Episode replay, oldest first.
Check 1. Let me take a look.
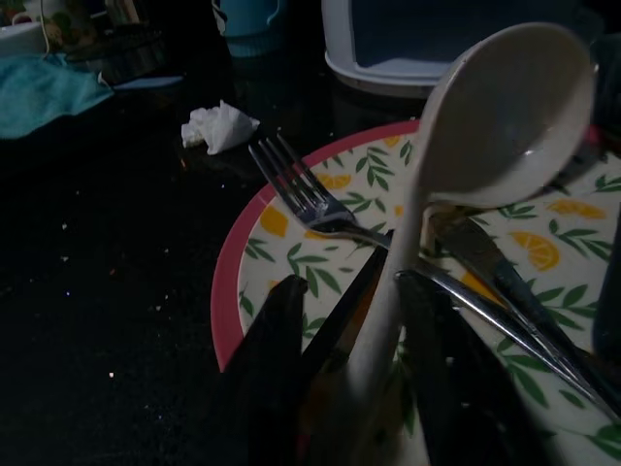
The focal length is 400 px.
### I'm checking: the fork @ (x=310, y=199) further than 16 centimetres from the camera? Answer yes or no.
yes

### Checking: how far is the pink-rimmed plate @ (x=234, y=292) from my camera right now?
16.1 centimetres

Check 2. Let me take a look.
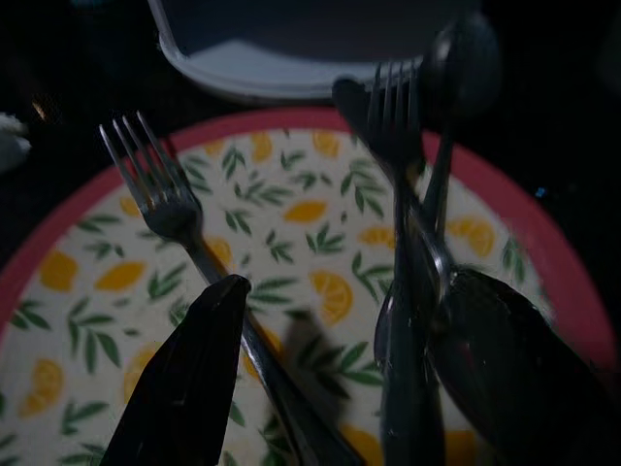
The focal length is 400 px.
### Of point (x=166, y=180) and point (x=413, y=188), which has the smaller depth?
point (x=413, y=188)

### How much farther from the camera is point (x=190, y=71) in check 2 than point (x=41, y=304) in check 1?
4.6 centimetres

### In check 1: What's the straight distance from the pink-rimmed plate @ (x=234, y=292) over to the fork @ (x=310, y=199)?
6.9 centimetres

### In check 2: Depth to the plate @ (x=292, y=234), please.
16.4 centimetres

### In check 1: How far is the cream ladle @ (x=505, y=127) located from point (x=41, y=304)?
24.0 centimetres

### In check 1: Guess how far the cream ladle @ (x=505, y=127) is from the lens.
16.9 centimetres

